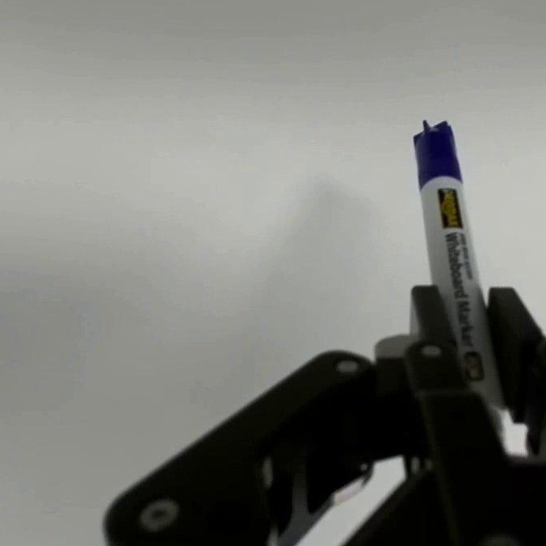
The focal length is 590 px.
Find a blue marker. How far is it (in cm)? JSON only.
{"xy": [445, 212], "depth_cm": 18.9}
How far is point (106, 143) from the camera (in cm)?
25.3
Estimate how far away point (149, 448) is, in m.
0.253
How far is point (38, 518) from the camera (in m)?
0.236
